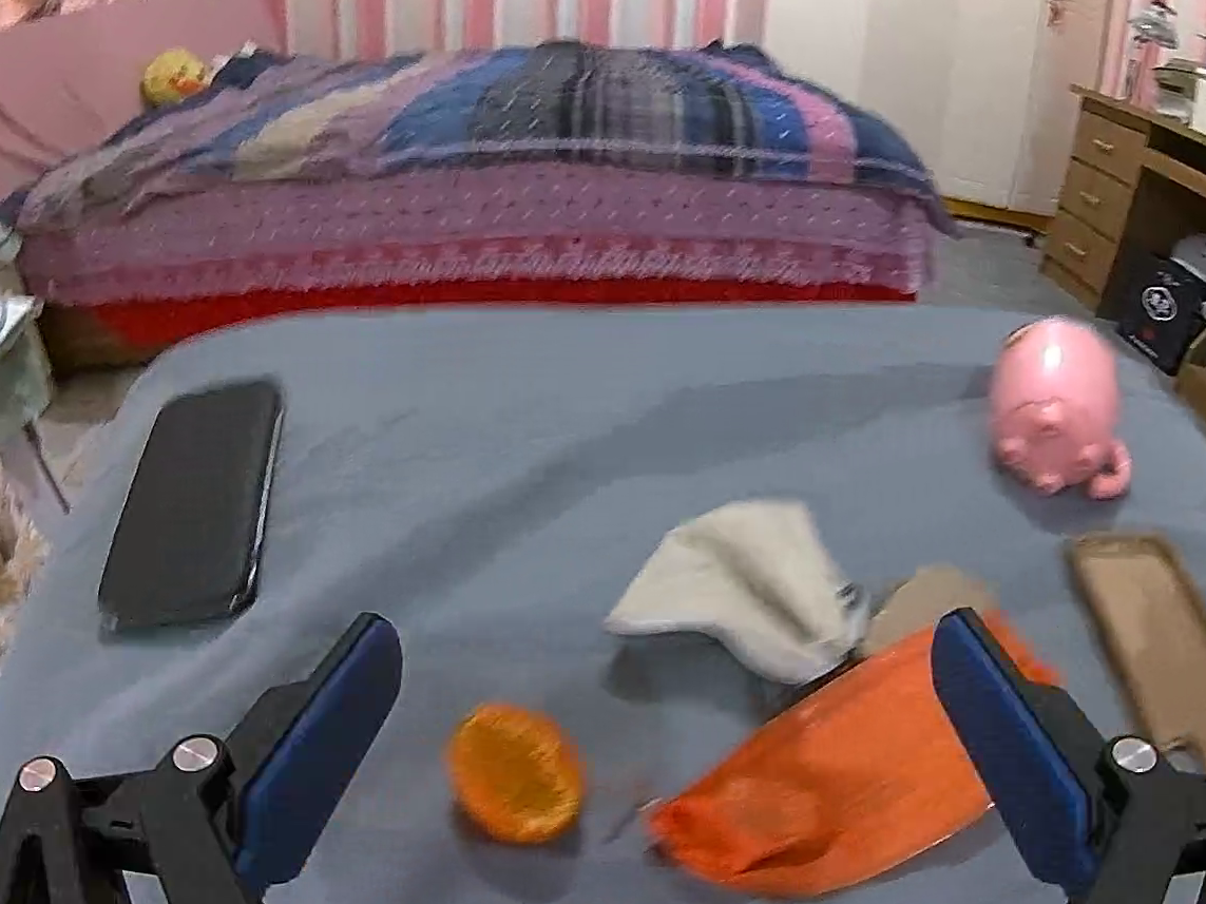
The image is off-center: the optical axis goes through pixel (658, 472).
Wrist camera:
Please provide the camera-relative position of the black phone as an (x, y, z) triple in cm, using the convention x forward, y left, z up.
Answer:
(21.8, 20.0, -4.9)
